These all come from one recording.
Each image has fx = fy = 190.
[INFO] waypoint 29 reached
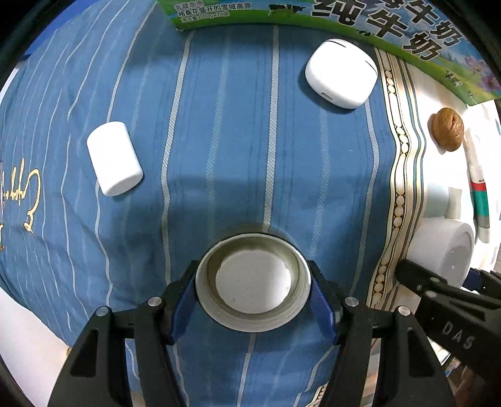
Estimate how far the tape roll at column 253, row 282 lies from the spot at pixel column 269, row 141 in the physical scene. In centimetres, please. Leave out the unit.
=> 9.3
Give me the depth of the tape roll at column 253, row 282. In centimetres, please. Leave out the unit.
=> 9.8
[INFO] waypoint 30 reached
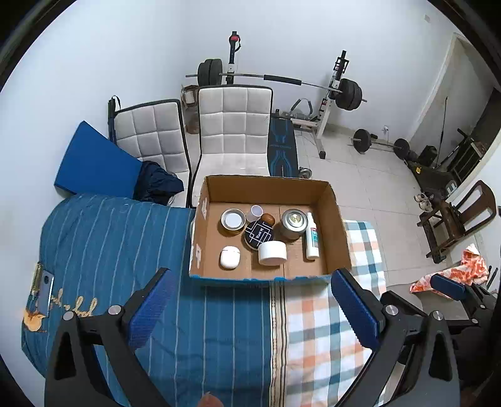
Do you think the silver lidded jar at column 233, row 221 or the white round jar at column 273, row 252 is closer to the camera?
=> white round jar
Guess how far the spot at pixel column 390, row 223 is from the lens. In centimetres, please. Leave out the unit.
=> 141.4
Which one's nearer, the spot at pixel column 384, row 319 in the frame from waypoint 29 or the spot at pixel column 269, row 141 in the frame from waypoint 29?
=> spot at pixel column 384, row 319 in the frame from waypoint 29
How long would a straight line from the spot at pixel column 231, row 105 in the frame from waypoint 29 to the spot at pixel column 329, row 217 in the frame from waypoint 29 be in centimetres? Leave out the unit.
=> 11.1
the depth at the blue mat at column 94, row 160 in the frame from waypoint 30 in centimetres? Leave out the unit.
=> 57.4
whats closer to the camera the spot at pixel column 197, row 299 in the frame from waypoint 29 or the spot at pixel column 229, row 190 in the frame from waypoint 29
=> spot at pixel column 197, row 299 in the frame from waypoint 29
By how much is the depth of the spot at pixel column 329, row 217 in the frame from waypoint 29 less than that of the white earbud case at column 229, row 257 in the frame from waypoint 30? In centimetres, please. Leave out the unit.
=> 29.3
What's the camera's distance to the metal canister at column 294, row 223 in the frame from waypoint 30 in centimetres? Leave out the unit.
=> 45.7
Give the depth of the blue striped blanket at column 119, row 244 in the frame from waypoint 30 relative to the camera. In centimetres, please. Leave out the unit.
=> 43.2
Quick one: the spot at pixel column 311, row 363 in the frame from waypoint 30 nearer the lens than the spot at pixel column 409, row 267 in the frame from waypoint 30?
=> Yes.
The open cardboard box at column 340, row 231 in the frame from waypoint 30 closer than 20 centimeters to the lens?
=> No.
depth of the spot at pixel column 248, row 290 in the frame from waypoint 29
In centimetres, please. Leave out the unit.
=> 9.8
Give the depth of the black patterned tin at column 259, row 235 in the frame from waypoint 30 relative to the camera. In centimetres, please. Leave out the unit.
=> 46.2
